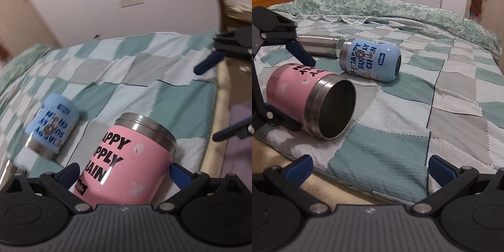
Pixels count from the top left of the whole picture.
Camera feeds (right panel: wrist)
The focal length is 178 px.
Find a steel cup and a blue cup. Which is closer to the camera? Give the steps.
Steel cup: at (321, 45), depth ≈ 44.9 cm
Blue cup: at (371, 60), depth ≈ 32.7 cm
Depths: 32.7 < 44.9
Answer: blue cup
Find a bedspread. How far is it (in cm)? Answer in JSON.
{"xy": [453, 97], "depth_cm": 32.4}
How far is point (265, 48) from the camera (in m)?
0.492
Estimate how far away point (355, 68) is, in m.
0.349
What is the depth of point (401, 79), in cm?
36.8
